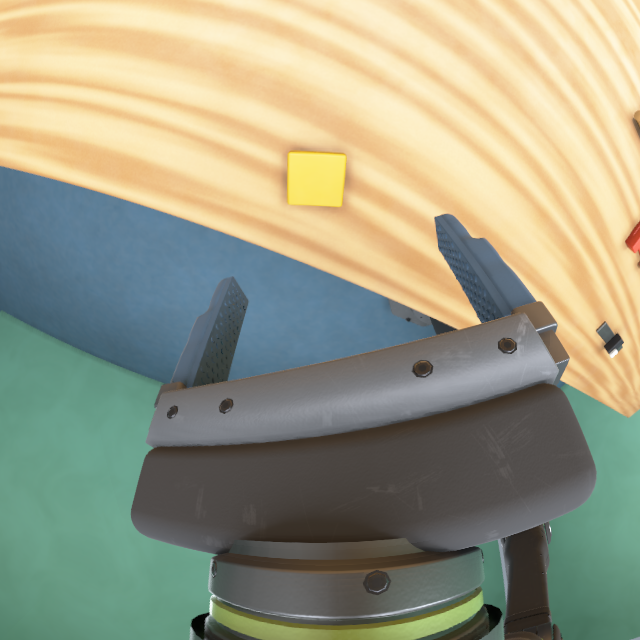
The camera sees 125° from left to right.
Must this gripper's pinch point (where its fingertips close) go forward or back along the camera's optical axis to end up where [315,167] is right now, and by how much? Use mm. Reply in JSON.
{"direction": "forward", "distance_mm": 73}

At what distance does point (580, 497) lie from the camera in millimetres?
30

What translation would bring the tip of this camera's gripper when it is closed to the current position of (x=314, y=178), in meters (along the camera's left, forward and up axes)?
(0.012, 0.080, 0.090)

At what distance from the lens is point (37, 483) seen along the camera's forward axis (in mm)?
898

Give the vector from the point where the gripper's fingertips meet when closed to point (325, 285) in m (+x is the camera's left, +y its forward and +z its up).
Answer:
(-0.016, 1.082, 0.115)

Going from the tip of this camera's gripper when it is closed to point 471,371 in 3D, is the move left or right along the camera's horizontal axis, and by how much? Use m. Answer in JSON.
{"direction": "right", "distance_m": 0.025}

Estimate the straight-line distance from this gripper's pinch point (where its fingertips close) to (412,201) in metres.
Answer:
0.154

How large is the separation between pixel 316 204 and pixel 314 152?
0.157 feet

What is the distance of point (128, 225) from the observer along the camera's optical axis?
39.61 inches

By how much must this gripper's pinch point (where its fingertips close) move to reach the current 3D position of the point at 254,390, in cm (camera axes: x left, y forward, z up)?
(2.4, -7.8, -5.0)

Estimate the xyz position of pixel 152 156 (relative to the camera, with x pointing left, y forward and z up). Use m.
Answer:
(0.159, 0.216, 0.155)

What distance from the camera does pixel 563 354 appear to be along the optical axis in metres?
0.060

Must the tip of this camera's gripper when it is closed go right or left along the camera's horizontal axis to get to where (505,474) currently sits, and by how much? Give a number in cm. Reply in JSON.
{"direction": "right", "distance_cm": 2.4}

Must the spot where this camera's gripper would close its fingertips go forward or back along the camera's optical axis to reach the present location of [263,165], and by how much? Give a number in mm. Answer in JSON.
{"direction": "forward", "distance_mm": 81}

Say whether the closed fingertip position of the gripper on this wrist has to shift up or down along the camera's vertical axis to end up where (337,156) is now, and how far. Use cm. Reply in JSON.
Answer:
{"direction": "up", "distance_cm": 10.4}

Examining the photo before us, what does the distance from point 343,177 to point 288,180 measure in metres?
0.047

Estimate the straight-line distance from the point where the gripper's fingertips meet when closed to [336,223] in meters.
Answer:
0.137

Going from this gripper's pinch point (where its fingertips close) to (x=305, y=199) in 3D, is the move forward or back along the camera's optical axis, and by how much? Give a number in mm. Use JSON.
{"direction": "forward", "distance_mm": 93}

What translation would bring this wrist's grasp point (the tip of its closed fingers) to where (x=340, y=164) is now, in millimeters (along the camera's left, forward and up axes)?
(-10, 71, 99)
